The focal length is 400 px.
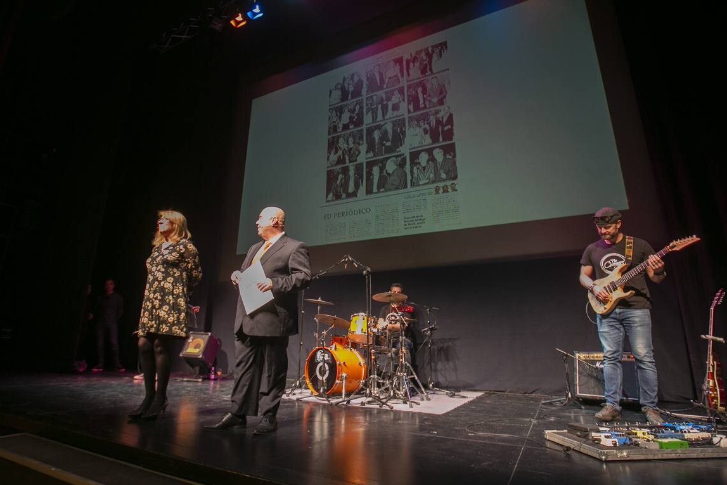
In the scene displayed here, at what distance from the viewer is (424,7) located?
5542 mm

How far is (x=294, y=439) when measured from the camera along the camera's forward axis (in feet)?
7.27

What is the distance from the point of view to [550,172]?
432 centimetres

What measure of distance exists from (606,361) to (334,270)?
3.41 m

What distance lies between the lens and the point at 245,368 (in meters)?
2.44

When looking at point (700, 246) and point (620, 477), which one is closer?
point (620, 477)

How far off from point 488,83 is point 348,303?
3356 millimetres

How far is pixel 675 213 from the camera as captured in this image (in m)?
3.92

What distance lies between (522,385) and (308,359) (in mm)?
2389

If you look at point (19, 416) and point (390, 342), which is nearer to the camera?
point (19, 416)

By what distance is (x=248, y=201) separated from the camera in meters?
6.18

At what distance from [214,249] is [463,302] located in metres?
4.13

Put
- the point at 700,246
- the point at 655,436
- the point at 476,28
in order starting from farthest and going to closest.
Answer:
the point at 476,28 > the point at 700,246 > the point at 655,436

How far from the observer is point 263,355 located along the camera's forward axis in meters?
2.54

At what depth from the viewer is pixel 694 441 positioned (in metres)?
2.07

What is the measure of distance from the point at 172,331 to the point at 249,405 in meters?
0.67

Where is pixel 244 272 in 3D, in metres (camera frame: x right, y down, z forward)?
(-0.75, 0.19, 2.47)

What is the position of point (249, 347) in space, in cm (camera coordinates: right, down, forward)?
(-72, 66, 246)

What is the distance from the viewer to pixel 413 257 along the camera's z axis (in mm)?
4871

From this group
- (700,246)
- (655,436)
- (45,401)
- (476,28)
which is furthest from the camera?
(476,28)

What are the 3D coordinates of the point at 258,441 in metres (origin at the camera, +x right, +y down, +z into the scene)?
(-0.57, 1.06, 2.12)

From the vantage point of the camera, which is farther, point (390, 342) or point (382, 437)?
point (390, 342)

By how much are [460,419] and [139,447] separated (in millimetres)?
2153
